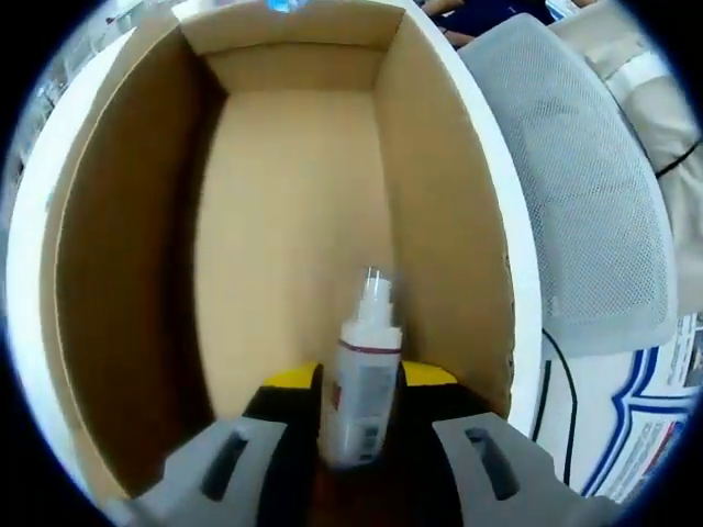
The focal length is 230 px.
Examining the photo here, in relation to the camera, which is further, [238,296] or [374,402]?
[238,296]

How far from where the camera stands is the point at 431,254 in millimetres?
100

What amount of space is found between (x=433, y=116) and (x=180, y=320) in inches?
6.74

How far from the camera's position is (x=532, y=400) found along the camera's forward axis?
153 mm

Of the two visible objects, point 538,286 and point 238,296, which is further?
point 538,286

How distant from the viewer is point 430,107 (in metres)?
0.084

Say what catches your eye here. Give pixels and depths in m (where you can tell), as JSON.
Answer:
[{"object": "small white bottle", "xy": [360, 384], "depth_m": 0.097}, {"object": "open shoe box", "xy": [132, 275]}]

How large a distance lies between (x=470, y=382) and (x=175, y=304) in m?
0.158

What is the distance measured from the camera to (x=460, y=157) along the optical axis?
0.071 metres

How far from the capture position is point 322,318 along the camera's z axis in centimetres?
12.8

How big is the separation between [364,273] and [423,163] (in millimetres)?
70

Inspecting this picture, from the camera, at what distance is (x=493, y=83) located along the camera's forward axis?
21.9 cm

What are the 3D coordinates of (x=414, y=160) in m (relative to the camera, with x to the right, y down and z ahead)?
(0.027, -0.050, 0.106)

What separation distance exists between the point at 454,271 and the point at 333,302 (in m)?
0.072

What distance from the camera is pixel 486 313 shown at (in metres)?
0.067

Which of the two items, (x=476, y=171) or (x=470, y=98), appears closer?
(x=476, y=171)

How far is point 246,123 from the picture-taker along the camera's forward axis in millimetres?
136

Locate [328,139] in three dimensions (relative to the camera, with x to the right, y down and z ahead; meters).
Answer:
(-0.022, -0.085, 0.146)
